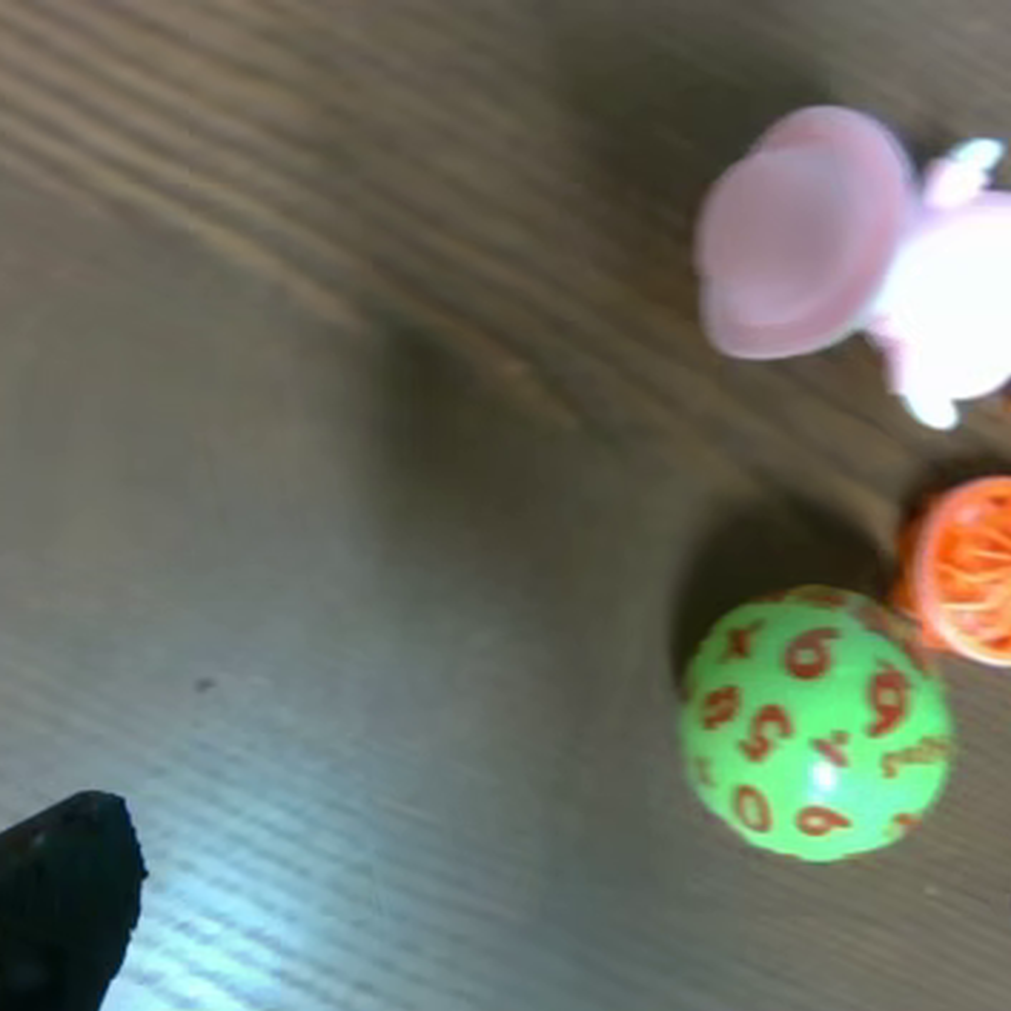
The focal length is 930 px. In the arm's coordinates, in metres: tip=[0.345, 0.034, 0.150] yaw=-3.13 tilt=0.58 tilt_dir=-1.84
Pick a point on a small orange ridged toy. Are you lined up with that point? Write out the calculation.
Small orange ridged toy: pixel (998, 574)
Where the gripper would land: (452, 695)
Gap right in the image ≈ 0.145 m
Gap up in the image ≈ 0.033 m
Image right, in the arm's axes = (cos(yaw), sin(yaw)) = (cos(-3.13), sin(-3.13)) = (-1.000, -0.012)
Image up, in the arm's axes = (-sin(yaw), cos(yaw)) = (0.012, -1.000)
Move = gap right · image right + gap up · image up = 0.145 · (-1.000, -0.012) + 0.033 · (0.012, -1.000) = (-0.145, -0.035) m
Target = tip + move = (0.345, 0.034) + (-0.145, -0.035) = (0.200, -0.001) m
Distance to move = √((-0.145)² + (-0.035)²) = 0.149 m
Lined up (within 0.02 m)? 0.149 ≥ 0.02, so no
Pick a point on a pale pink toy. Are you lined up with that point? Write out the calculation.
Pale pink toy: pixel (940, 267)
Where the gripper would land: (452, 695)
Gap right in the image ≈ 0.123 m
Gap up in the image ≈ 0.114 m
Image right, in the arm's axes = (cos(yaw), sin(yaw)) = (cos(-3.13), sin(-3.13)) = (-1.000, -0.012)
Image up, in the arm's axes = (-sin(yaw), cos(yaw)) = (0.012, -1.000)
Move = gap right · image right + gap up · image up = 0.123 · (-1.000, -0.012) + 0.114 · (0.012, -1.000) = (-0.122, -0.115) m
Target = tip + move = (0.345, 0.034) + (-0.122, -0.115) = (0.223, -0.081) m
Distance to move = √((-0.122)² + (-0.115)²) = 0.168 m
Lined up (within 0.02 m)? 0.168 ≥ 0.02, so no
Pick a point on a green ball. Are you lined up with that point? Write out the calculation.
Green ball: pixel (820, 746)
Where the gripper would land: (452, 695)
Gap right in the image ≈ 0.076 m
Gap up in the image ≈ -0.006 m
Image right, in the arm's axes = (cos(yaw), sin(yaw)) = (cos(-3.13), sin(-3.13)) = (-1.000, -0.012)
Image up, in the arm's axes = (-sin(yaw), cos(yaw)) = (0.012, -1.000)
Move = gap right · image right + gap up · image up = 0.076 · (-1.000, -0.012) + (-0.006) · (0.012, -1.000) = (-0.076, 0.005) m
Target = tip + move = (0.345, 0.034) + (-0.076, 0.005) = (0.269, 0.039) m
Distance to move = √((-0.076)² + 0.005²) = 0.076 m
Lined up (within 0.02 m)? 0.076 ≥ 0.02, so no
